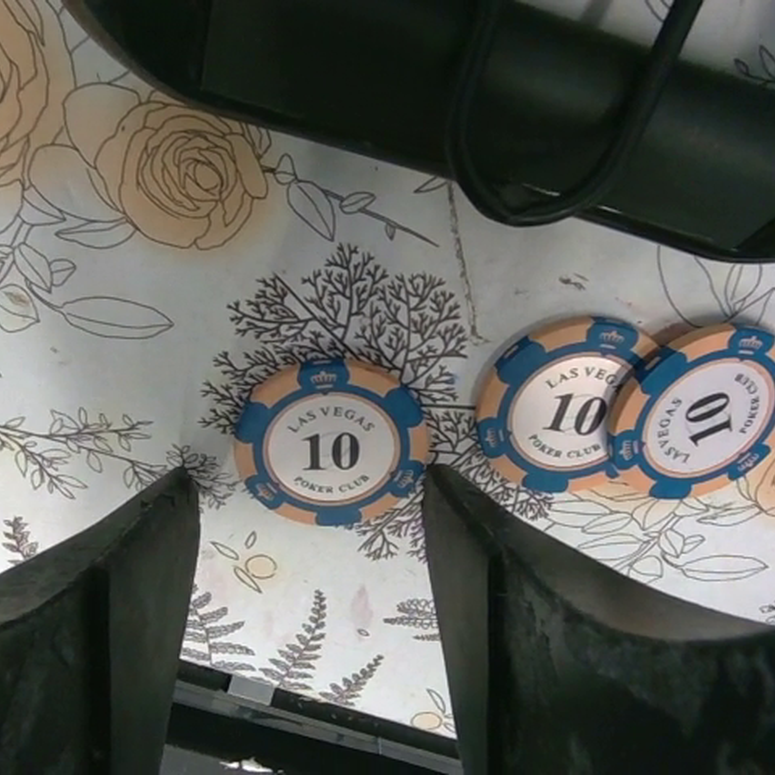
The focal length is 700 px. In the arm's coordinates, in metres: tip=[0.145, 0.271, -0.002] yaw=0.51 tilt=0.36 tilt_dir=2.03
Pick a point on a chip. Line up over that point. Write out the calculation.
Chip: at (333, 436)
Spot straight below the gripper: (309, 481)
Gap right in the image ≈ 0.004 m
Gap up in the image ≈ 0.011 m
Image right, in the arm's axes = (cos(yaw), sin(yaw)) = (cos(0.51), sin(0.51)) = (0.873, 0.488)
Image up, in the arm's axes = (-sin(yaw), cos(yaw)) = (-0.488, 0.873)
Move = gap right × image right + gap up × image up = 0.004 × (0.873, 0.488) + 0.011 × (-0.488, 0.873) = (-0.002, 0.012) m
Target = tip + move = (0.145, 0.271) + (-0.002, 0.012) = (0.143, 0.283) m
Length of the move = √((-0.002)² + 0.012²) = 0.012 m
Lined up already (within 0.02 m)? 0.012 < 0.02, so yes
